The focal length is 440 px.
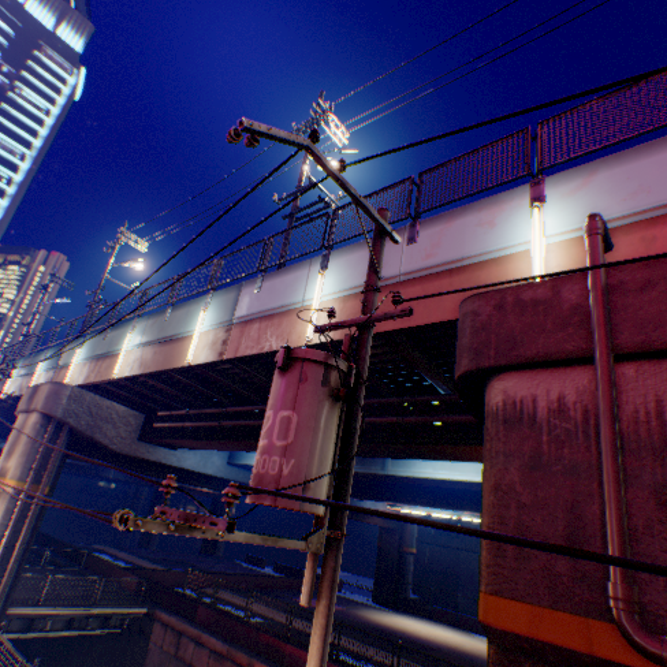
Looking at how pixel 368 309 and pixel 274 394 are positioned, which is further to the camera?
pixel 368 309

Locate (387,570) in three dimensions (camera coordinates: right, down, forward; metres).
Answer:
(4.65, 20.61, 37.48)

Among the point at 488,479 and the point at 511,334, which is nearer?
the point at 488,479

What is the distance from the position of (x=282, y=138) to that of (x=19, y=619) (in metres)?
25.7

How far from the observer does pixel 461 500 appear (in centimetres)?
2644

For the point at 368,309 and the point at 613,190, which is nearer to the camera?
the point at 368,309

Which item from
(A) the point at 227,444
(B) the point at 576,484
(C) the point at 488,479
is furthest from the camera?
(A) the point at 227,444

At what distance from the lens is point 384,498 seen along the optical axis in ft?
97.4

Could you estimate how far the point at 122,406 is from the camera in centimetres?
2014

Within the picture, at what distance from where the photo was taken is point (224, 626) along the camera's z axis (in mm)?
19080

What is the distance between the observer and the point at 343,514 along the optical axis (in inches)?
193

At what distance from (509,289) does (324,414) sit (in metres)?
3.78

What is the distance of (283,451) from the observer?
4222 millimetres

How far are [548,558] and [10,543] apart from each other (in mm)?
19919

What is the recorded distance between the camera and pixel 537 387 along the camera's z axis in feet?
19.1

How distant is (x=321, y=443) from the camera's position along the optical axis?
436 cm

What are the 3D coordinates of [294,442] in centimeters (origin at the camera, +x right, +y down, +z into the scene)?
(-39, 107, 425)

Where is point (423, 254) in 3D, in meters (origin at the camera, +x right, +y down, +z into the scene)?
(1.83, -1.61, 9.12)

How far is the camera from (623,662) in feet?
13.8

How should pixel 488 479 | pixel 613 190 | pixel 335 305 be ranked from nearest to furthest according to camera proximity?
1. pixel 488 479
2. pixel 613 190
3. pixel 335 305

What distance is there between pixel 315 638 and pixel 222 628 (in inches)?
729

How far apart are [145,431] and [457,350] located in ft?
58.5

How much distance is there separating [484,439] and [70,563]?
3366 cm
